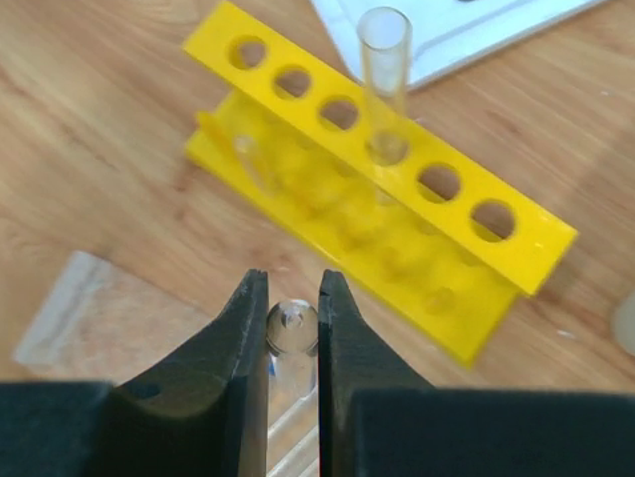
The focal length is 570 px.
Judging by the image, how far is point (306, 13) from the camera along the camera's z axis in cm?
41.6

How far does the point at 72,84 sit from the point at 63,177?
0.244 ft

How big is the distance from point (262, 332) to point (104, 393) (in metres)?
0.07

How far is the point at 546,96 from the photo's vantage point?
0.38 m

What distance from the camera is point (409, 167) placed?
28.3 cm

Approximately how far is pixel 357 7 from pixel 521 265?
9.34 inches

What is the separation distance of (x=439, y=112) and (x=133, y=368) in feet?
0.86

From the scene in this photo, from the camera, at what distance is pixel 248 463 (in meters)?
0.09

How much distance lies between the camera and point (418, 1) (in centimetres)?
40.3

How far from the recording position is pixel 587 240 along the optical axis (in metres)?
0.35

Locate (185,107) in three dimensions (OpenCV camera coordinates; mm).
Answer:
(-95, -95, 410)

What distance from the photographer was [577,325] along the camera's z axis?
1.129 ft

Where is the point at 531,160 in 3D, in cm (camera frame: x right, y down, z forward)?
(14.0, -5.1, 37.0)

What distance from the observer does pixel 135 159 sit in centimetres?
40.5

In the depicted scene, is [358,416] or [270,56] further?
[270,56]

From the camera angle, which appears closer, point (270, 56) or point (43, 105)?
point (270, 56)

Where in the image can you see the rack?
(350, 180)

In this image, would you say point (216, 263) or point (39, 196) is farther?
point (39, 196)
